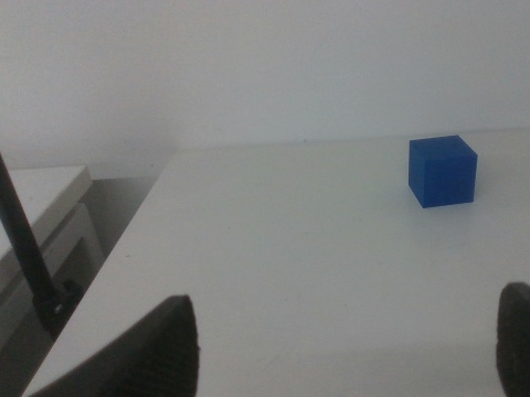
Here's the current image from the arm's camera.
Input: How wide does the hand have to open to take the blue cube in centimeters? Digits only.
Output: 6.4
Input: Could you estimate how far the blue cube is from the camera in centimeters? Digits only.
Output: 46.1
